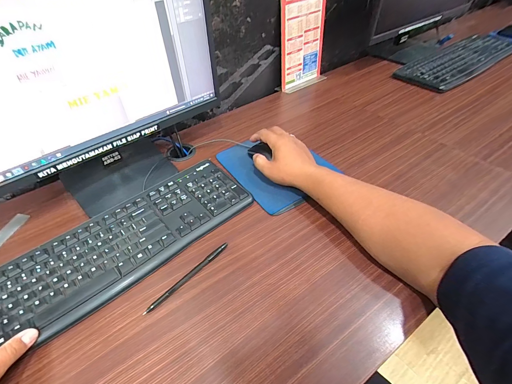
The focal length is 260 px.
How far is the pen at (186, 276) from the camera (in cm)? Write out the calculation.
Edge pixels: (143, 314), (227, 243)
Physical size across the line of sight ≈ 16.0 cm
Size in pixels = √((227 − 143)² + (314 − 243)²) = 110 px
Depth = focal length × physical size ÷ size in pixels = 260 × 16.0 ÷ 110 = 37.8 cm
